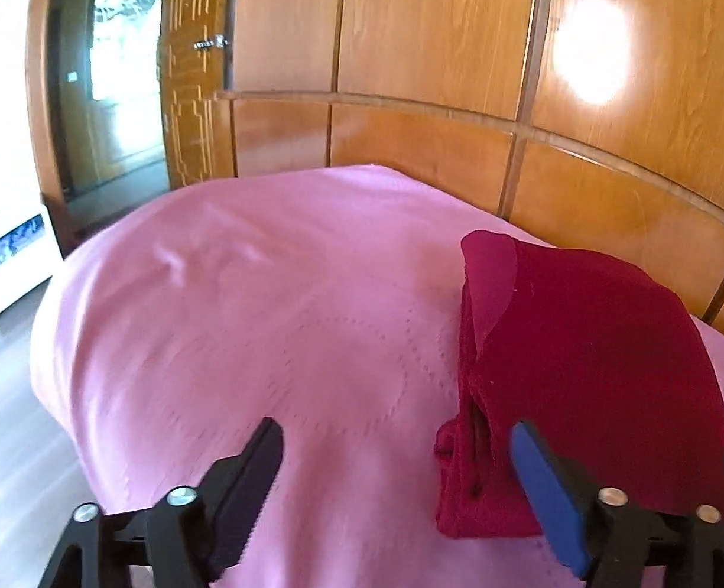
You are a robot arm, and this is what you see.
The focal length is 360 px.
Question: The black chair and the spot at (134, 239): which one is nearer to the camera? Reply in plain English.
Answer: I can't spot any black chair.

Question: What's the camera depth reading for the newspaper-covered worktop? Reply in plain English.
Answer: I don't see the newspaper-covered worktop anywhere in the frame.

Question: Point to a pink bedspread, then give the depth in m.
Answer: (280, 303), 0.313 meters

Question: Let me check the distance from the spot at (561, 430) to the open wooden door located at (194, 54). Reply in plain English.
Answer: The actual distance between the spot at (561, 430) and the open wooden door located at (194, 54) is close to 1.942 meters.

